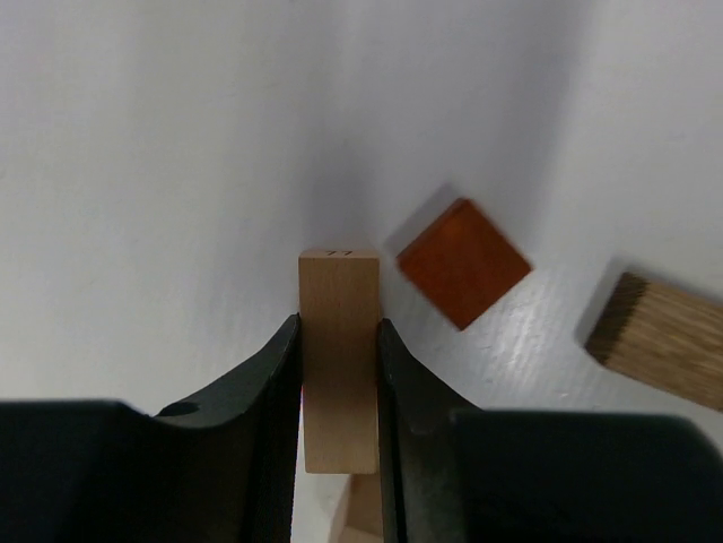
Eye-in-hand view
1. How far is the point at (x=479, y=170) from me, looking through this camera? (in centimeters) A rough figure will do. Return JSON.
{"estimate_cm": 14}
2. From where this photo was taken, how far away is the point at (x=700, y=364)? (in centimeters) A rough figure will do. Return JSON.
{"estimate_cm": 13}
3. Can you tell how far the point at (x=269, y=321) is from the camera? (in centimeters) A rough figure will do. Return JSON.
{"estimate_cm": 15}
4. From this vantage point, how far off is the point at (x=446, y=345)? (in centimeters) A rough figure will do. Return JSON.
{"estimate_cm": 15}
